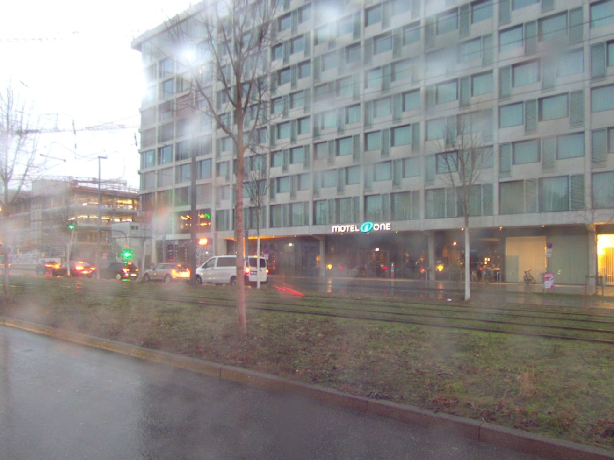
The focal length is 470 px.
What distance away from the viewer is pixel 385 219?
41523 mm

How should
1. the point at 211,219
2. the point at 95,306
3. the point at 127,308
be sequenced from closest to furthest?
1. the point at 127,308
2. the point at 95,306
3. the point at 211,219

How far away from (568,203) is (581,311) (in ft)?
78.3

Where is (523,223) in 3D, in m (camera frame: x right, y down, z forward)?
(15.47, -0.42, 34.76)

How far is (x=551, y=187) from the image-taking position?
28284 mm

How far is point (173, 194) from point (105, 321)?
5621cm

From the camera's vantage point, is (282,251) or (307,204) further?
(282,251)

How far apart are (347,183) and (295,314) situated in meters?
34.8

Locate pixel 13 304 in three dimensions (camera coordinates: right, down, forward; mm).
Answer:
(-8798, 2155, 13325)

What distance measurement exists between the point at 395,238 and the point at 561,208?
13540 mm

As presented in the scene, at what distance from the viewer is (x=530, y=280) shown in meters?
35.0

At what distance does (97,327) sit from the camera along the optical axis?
8.53 meters

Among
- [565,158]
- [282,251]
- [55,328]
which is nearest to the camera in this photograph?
[55,328]

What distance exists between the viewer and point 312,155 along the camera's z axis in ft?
154

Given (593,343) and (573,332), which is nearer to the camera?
(593,343)

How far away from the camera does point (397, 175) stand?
135 feet

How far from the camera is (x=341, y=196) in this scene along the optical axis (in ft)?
146

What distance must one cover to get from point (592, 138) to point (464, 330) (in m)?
30.0

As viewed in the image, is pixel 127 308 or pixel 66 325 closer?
pixel 66 325

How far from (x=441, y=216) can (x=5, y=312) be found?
109 ft

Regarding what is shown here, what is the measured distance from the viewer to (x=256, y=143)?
8.20 metres

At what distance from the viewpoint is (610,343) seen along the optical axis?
7.40 m

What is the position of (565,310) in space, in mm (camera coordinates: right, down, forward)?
(6773, 2081, 12734)
